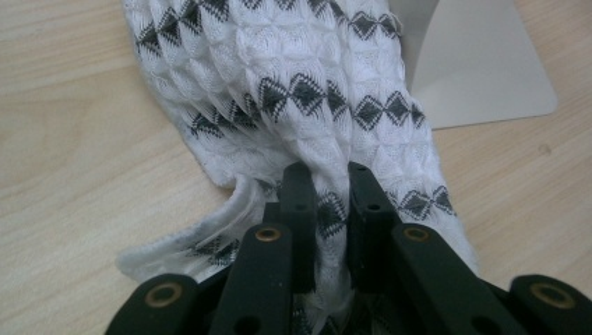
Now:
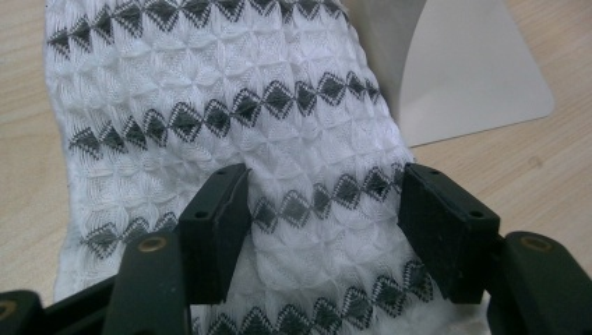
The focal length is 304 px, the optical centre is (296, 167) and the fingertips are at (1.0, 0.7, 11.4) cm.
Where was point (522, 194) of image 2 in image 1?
[533, 178]
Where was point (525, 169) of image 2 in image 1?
[535, 155]
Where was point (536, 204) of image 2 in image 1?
[545, 188]
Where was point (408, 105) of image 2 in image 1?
[420, 90]
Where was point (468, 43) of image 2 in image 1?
[479, 39]
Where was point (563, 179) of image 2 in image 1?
[570, 166]
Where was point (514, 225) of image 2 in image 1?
[525, 206]
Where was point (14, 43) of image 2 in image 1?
[53, 12]
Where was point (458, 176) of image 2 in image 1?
[473, 158]
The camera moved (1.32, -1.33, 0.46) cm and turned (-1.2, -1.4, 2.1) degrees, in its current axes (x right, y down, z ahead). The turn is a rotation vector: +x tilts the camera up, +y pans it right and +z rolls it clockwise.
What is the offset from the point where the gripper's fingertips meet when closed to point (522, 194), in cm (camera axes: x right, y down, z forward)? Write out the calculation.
In image 1: (533, 178)
Lens distortion: small
Corrected for the turn = (533, 178) rotated by (1.2, 1.4, -2.1) degrees = (545, 163)
Parallax in y = 163 - 194 = -31 px
Pixels from centre = 163 - 167 = -4 px
Depth = (focal length * move down - pixels from centre * move ahead) / parallax = (304 * (-1.33) - (-4) * 0.46) / (-31) = (-404.32 - (-1.84)) / (-31) = -402.48 / (-31) = 13.0 cm
Right of the camera = (x - centre x) * depth / focal length = (522 - 296) * 13.0 / 304 = 9.7 cm
Down from the camera = (y - centre y) * depth / focal length = (194 - 167) * 13.0 / 304 = 1.2 cm
Offset = (right, down, depth) - fingertips = (9.7, 1.2, 13.0) - (1.0, 0.7, 11.4) = (8.7, 0.5, 1.6) cm
Between the fingers? no
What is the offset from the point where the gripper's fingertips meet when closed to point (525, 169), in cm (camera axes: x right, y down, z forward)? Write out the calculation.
In image 1: (535, 155)
Lens distortion: small
Corrected for the turn = (535, 155) rotated by (1.2, 1.4, -2.1) degrees = (547, 139)
Parallax in y = 139 - 169 = -30 px
Pixels from centre = 139 - 167 = -28 px
Depth = (focal length * move down - pixels from centre * move ahead) / parallax = (304 * (-1.33) - (-28) * 0.46) / (-30) = (-404.32 - (-12.88)) / (-30) = -391.44 / (-30) = 13.0 cm
Right of the camera = (x - centre x) * depth / focal length = (525 - 296) * 13.0 / 304 = 9.8 cm
Down from the camera = (y - centre y) * depth / focal length = (169 - 167) * 13.0 / 304 = 0.1 cm
Offset = (right, down, depth) - fingertips = (9.8, 0.1, 13.0) - (1.0, 0.7, 11.4) = (8.8, -0.6, 1.6) cm
Between the fingers? no
